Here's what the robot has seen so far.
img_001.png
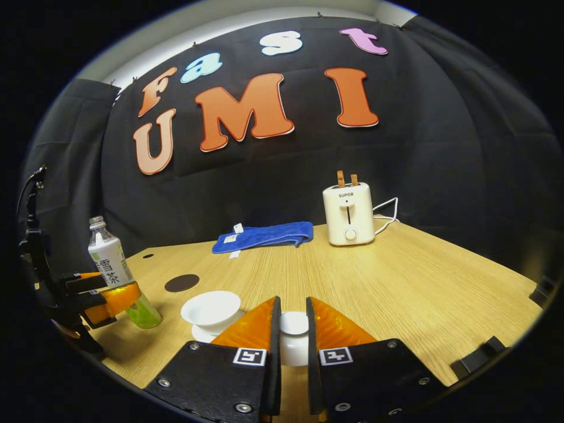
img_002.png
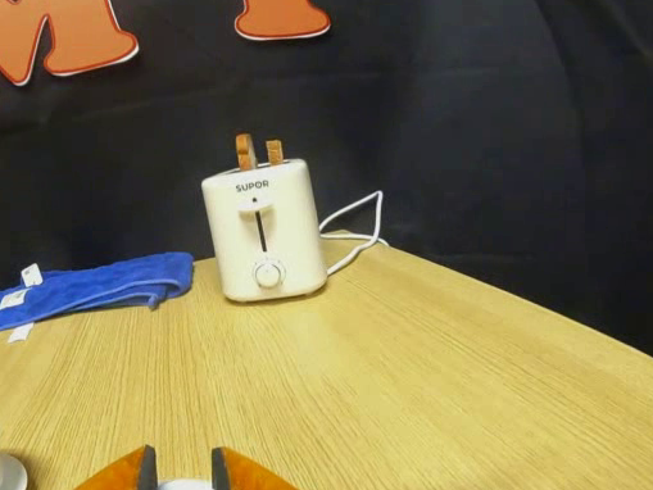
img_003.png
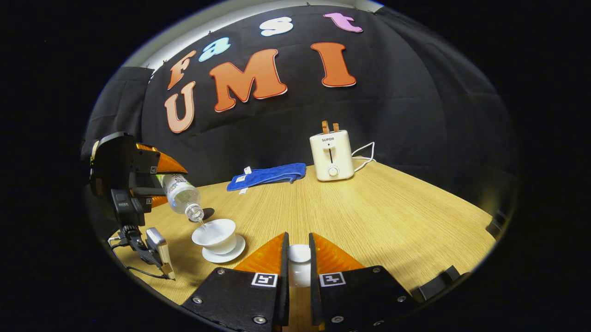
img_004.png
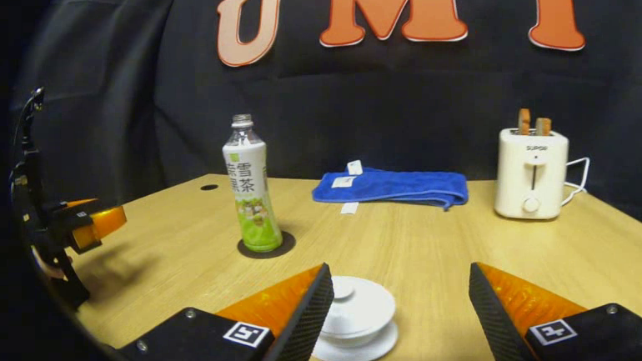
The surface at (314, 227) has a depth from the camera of 19 inches.
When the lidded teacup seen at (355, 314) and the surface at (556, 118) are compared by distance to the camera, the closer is the lidded teacup seen at (355, 314).
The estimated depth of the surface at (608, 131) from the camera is 15 inches.
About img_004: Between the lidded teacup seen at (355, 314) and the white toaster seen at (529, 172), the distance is 15 inches.
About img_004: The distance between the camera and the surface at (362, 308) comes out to 7 inches.
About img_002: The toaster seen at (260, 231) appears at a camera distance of 18 inches.
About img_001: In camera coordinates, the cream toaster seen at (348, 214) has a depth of 18 inches.
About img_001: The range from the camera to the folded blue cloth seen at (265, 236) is 25 inches.
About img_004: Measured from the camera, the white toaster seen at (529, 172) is 13 inches away.
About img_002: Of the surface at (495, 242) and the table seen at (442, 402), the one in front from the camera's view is the table seen at (442, 402).
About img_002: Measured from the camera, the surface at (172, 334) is 16 inches away.
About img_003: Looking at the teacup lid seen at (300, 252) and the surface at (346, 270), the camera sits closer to the surface at (346, 270).
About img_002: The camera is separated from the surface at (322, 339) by 14 inches.
